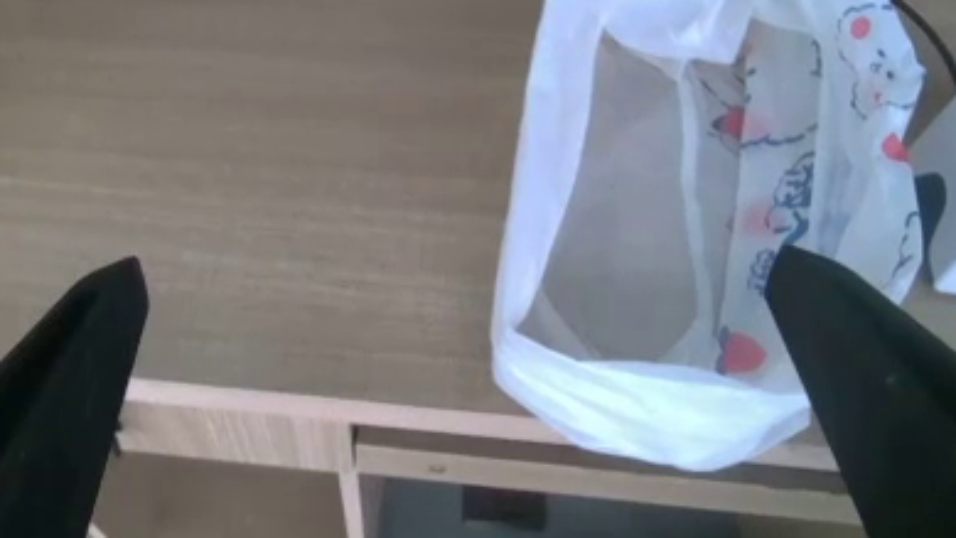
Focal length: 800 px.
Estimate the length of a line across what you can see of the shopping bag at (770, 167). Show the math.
Physical size ≈ 19.4 cm
Endpoints: (519, 128), (915, 190)
Apparent size = √((915 - 519)² + (190 - 128)²) = 401 px
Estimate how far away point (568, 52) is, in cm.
42.4
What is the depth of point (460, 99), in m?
0.544
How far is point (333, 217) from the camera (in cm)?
48.6
